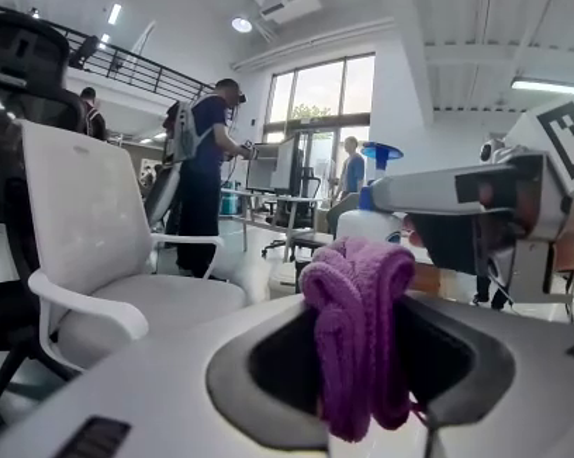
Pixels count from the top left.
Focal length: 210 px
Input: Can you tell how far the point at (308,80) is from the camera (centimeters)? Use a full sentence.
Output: The point at (308,80) sits 494.6 cm from the camera.
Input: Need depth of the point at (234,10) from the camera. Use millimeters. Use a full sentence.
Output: From the lens, the point at (234,10) is about 3910 mm away.
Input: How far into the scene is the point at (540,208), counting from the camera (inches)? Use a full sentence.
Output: From the lens, the point at (540,208) is about 2.7 in away.
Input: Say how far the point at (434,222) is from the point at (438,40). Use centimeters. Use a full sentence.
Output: From the point at (434,222) to the point at (438,40) it is 265.6 cm.
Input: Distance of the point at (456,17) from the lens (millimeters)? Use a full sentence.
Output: From the lens, the point at (456,17) is about 912 mm away.
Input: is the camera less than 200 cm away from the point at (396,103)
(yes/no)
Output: no
